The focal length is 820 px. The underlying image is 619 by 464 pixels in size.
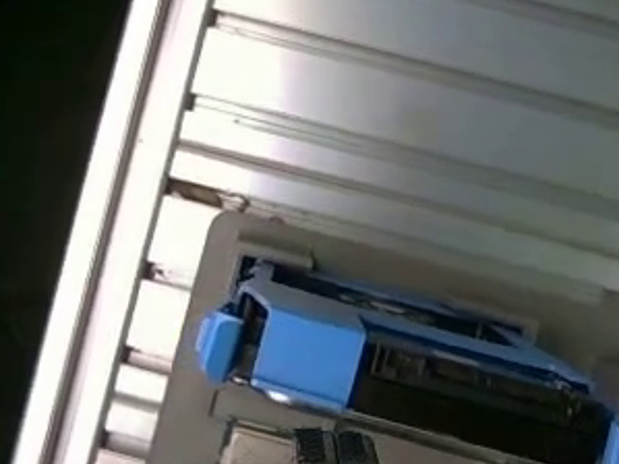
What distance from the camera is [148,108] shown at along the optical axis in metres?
0.375

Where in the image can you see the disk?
(417, 373)

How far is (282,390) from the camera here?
0.716ft

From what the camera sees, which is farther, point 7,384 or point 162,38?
point 7,384

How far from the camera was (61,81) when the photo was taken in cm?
117.9

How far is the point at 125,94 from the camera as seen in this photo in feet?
1.212

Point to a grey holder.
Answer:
(601, 346)

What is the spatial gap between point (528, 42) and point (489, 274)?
0.107 m

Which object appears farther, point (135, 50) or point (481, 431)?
point (135, 50)

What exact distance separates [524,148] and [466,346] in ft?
0.504

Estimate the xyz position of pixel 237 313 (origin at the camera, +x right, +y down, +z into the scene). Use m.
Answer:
(-0.020, 0.022, 0.225)

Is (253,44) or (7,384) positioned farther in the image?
(7,384)

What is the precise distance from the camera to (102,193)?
0.372 meters

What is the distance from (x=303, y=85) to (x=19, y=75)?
926 millimetres

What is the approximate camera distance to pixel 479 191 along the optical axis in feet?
1.232

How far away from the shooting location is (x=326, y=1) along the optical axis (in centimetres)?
37.0

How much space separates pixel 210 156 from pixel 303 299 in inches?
5.58

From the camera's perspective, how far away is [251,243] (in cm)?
33.7

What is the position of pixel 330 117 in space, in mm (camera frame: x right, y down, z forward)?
(9, -53, 373)
